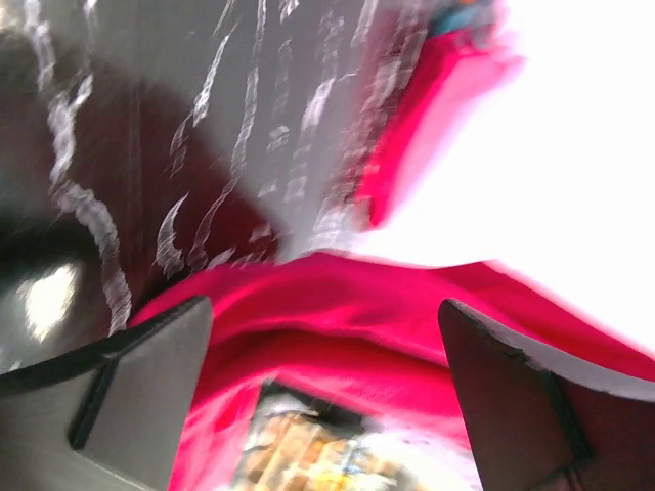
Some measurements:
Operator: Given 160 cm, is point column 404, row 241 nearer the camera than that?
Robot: Yes.
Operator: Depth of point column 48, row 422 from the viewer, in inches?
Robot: 2.5 in or so.
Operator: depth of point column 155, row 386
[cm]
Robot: I'd estimate 10.0 cm.
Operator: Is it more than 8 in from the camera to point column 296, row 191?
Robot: Yes.
